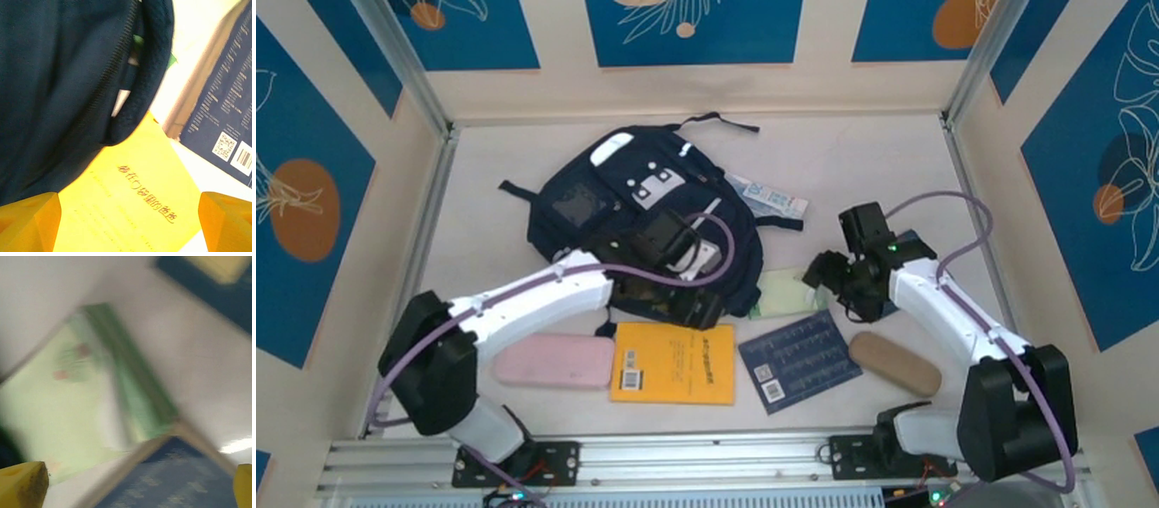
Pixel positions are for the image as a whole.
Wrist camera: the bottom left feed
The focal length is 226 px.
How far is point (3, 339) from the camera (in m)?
0.181
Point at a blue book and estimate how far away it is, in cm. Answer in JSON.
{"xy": [185, 491], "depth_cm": 15.6}
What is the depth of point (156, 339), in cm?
14.6
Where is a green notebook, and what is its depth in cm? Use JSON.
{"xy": [70, 405], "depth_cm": 15.9}
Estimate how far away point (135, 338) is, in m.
0.149
